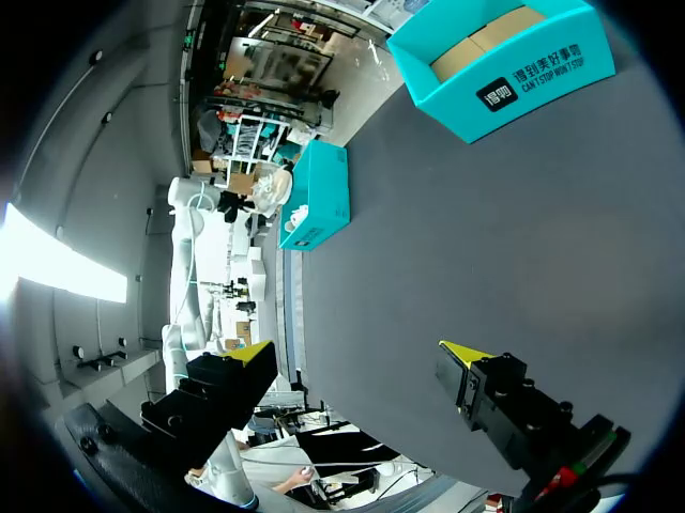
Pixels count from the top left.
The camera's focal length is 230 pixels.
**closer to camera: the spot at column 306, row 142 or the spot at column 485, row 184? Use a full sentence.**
Weighing the spot at column 306, row 142 against the spot at column 485, row 184 for camera distance, the nearer is the spot at column 485, row 184.

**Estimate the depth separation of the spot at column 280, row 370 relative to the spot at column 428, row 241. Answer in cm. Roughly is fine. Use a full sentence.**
Along the optical axis, the spot at column 280, row 370 is offset behind the spot at column 428, row 241 by 109 cm.

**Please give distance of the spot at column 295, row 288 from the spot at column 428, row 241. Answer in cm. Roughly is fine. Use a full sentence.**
Going straight from the spot at column 295, row 288 to the spot at column 428, row 241 covers 88 cm.

